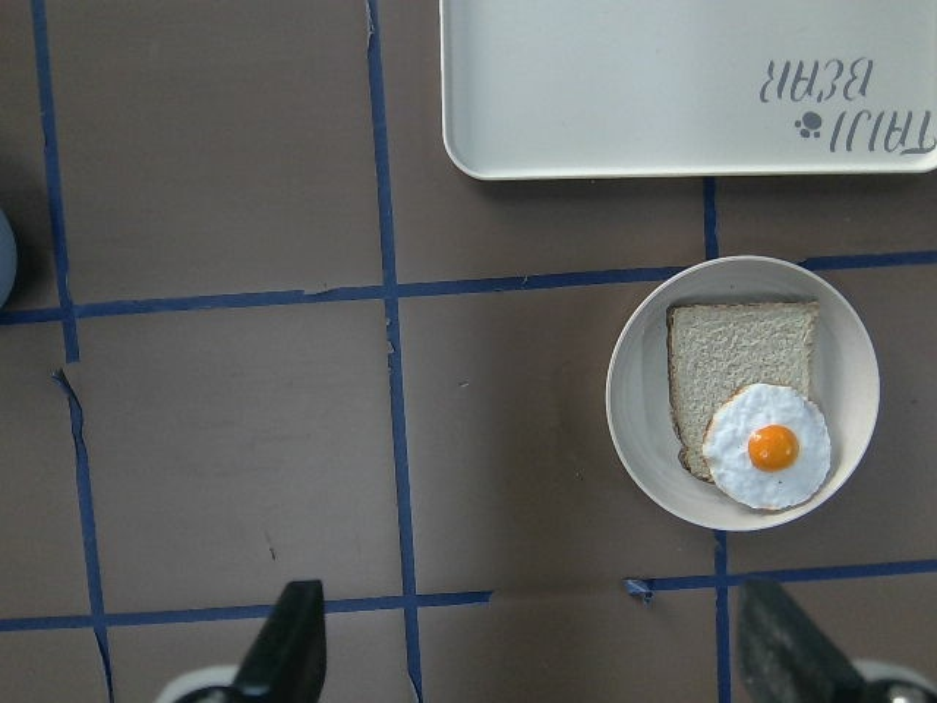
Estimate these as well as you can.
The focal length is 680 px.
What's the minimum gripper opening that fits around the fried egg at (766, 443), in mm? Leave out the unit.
94

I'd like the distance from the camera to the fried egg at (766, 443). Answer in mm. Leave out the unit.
484

